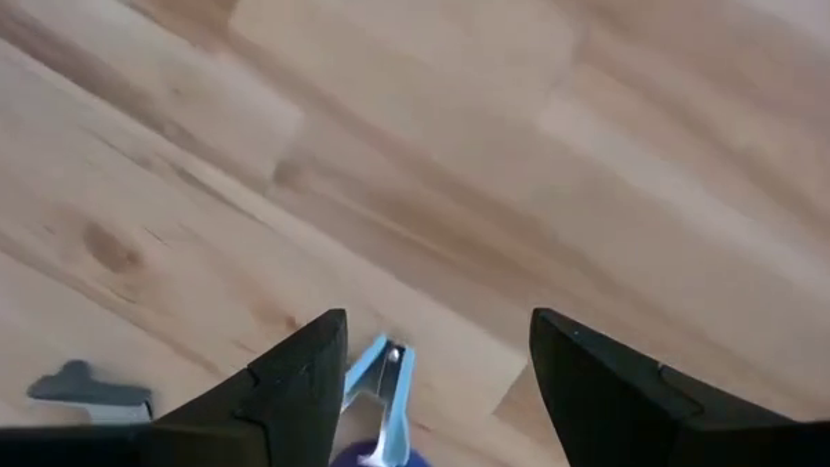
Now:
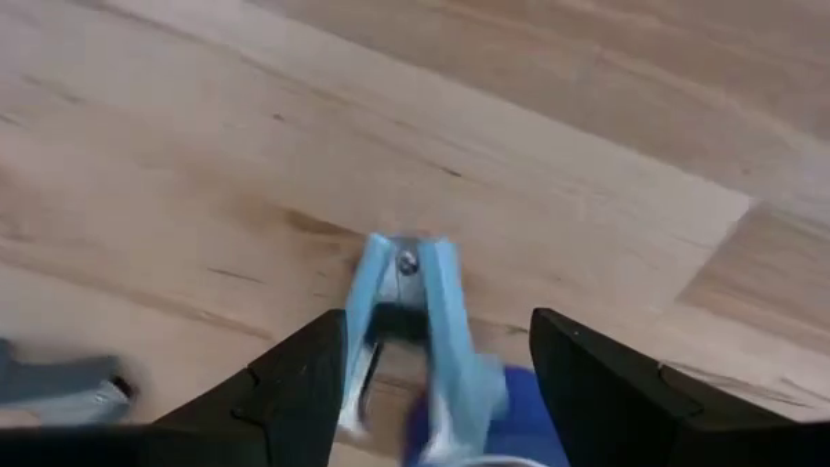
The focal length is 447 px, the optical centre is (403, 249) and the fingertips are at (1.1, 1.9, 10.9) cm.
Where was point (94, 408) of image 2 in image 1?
[127, 419]
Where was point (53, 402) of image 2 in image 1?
[102, 408]
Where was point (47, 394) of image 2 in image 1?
[101, 402]
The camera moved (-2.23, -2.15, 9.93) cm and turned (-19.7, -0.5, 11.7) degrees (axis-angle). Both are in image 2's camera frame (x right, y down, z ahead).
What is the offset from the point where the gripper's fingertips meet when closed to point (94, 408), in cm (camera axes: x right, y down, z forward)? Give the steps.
Match in image 1: (127, 419)
Lens distortion: small
With the camera's turn undone = (127, 419) rotated by (19.7, 0.5, -11.7) degrees = (177, 305)
Parallax in y = 305 - 408 = -103 px
Pixels from centre = 305 - 249 = 56 px
Depth = (focal length * move down - pixels from centre * move ahead) / parallax = (447 * (-2.15) - 56 * 9.93) / (-103) = (-961.05 - 556.08) / (-103) = -1517.13 / (-103) = 14.7 cm
Right of the camera ≈ -10.3 cm
Down from the camera ≈ 5.3 cm
From the fingertips = (right, down, depth) - fingertips = (-10.3, 5.3, 14.7) - (1.1, 1.9, 10.9) = (-11.4, 3.4, 3.8) cm
Between the fingers? no
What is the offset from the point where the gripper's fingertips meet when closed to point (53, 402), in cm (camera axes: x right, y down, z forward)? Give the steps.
Match in image 1: (102, 408)
Lens distortion: small
With the camera's turn undone = (102, 408) rotated by (19.7, 0.5, -11.7) degrees = (151, 300)
Parallax in y = 300 - 402 = -102 px
Pixels from centre = 300 - 249 = 51 px
Depth = (focal length * move down - pixels from centre * move ahead) / parallax = (447 * (-2.15) - 51 * 9.93) / (-102) = (-961.05 - 506.43) / (-102) = -1467.48 / (-102) = 14.4 cm
Right of the camera ≈ -11.5 cm
Down from the camera ≈ 5.0 cm
From the fingertips = (right, down, depth) - fingertips = (-11.5, 5.0, 14.4) - (1.1, 1.9, 10.9) = (-12.6, 3.1, 3.5) cm
Between the fingers? no
